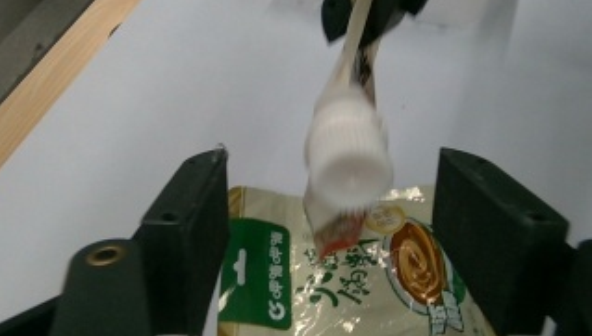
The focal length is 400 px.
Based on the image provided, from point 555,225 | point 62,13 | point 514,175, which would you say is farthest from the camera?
point 62,13

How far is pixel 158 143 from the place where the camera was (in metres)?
0.361

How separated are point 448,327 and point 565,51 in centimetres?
27.1

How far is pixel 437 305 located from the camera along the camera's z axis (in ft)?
0.805

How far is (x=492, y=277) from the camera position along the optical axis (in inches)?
3.14

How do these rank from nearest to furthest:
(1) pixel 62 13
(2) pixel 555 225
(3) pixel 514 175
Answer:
1. (2) pixel 555 225
2. (3) pixel 514 175
3. (1) pixel 62 13

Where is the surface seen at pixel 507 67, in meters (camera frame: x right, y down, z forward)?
(0.186, -0.088, 0.353)

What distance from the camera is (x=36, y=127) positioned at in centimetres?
38.8

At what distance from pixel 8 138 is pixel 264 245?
1.048ft

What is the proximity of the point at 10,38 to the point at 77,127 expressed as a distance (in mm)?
1385

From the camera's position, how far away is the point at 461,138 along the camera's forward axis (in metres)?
0.326

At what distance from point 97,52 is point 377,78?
0.984 ft

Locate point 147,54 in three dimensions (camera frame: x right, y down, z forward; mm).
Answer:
(-157, -119, 418)

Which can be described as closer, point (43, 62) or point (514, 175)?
point (514, 175)

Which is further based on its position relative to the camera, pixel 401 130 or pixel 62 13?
pixel 62 13

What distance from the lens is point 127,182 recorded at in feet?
1.133

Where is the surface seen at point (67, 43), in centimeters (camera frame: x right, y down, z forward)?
(-27.5, -15.0, 47.4)

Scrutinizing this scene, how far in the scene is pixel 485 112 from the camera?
1.099ft

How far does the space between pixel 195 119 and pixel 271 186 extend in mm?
103

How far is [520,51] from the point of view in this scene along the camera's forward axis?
360 millimetres

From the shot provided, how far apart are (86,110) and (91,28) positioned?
150mm

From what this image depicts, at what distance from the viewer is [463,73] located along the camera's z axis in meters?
0.356

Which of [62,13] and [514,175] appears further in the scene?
[62,13]
